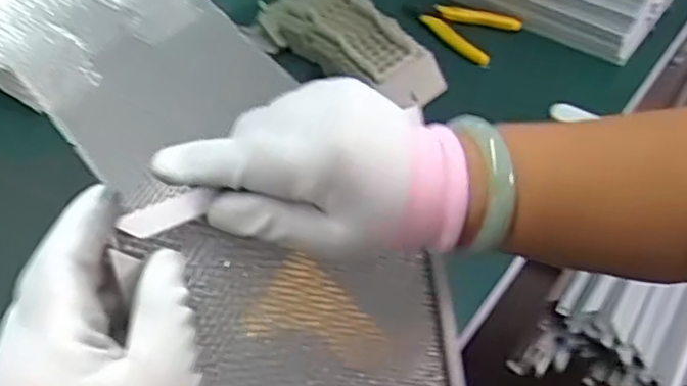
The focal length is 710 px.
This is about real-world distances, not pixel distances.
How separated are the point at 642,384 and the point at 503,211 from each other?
38.6 centimetres

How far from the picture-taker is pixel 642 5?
0.664 metres

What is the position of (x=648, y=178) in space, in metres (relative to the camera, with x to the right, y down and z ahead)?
(0.158, -0.008, 0.369)

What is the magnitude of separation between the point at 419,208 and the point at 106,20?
48.3cm

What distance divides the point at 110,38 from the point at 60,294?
19.59 inches

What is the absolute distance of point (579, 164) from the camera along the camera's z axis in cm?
36.8

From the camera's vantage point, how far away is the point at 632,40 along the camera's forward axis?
697 millimetres

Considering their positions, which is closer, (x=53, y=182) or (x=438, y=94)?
(x=53, y=182)

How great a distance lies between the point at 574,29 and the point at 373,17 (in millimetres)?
207

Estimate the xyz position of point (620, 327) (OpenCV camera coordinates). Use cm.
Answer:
(25.3, 12.3, 65.3)

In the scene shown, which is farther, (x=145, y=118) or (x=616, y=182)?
(x=145, y=118)

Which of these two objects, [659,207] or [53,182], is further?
[53,182]

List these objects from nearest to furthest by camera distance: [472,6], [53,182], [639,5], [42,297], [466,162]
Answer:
[42,297]
[466,162]
[53,182]
[639,5]
[472,6]

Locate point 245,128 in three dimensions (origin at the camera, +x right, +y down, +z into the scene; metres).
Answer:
(-0.044, -0.029, 0.323)

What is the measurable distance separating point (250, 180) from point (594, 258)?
200mm

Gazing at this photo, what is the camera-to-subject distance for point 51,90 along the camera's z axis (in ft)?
2.197

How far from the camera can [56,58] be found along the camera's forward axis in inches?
26.23

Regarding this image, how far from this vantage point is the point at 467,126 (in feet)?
1.193

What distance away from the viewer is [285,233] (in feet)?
1.047

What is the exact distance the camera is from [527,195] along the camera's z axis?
37.0cm

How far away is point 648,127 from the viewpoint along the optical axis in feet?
1.232

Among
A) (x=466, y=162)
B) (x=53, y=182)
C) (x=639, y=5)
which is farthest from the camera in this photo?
(x=639, y=5)

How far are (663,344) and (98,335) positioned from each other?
1.843 feet
